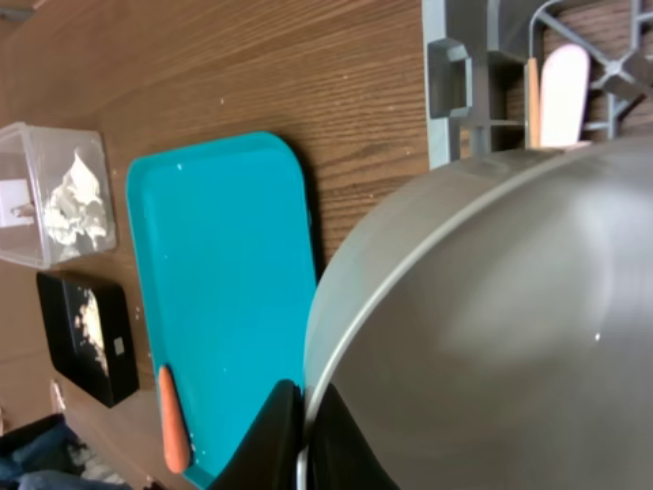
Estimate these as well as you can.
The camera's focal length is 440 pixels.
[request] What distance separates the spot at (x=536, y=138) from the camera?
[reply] 8.7 in
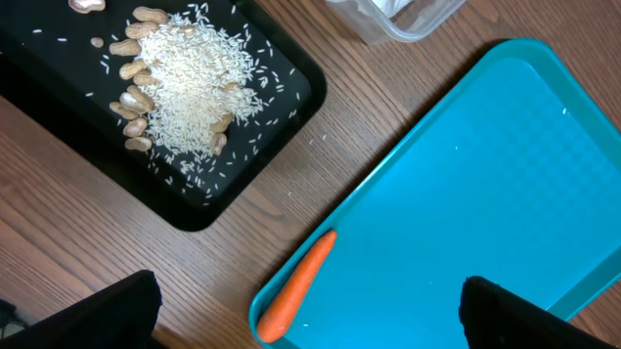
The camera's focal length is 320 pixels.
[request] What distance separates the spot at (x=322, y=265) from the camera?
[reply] 13.5 in
